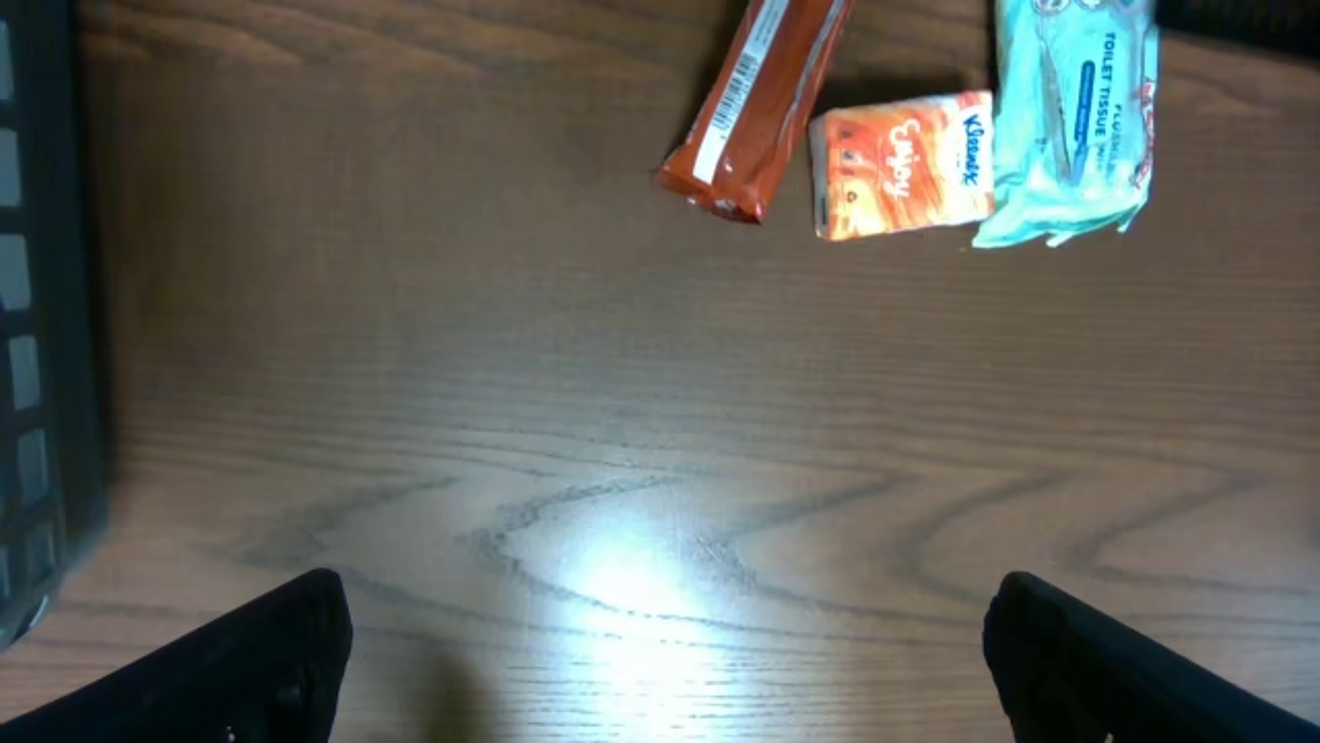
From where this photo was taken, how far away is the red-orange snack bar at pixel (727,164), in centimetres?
28.3
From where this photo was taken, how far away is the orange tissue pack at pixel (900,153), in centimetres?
27.7
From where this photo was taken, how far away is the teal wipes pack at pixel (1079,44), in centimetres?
26.3
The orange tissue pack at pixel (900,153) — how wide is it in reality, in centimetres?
5.2
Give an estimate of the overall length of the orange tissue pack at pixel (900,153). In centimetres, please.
7.5
